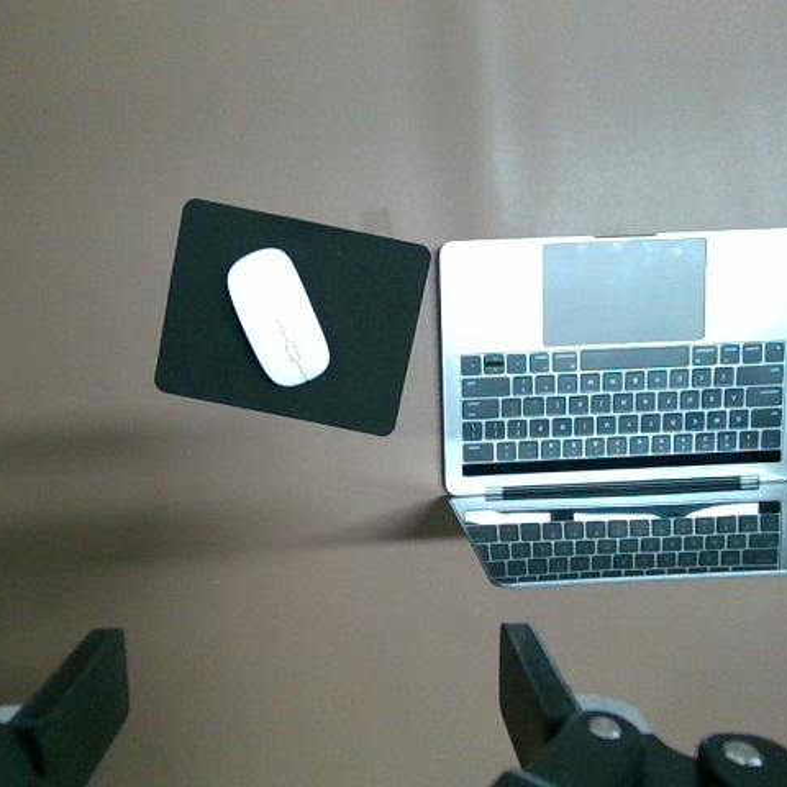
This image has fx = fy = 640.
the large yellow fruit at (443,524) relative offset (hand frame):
No large yellow fruit visible
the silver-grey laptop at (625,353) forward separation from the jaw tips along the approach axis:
36.8 cm
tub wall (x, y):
No tub wall in this image
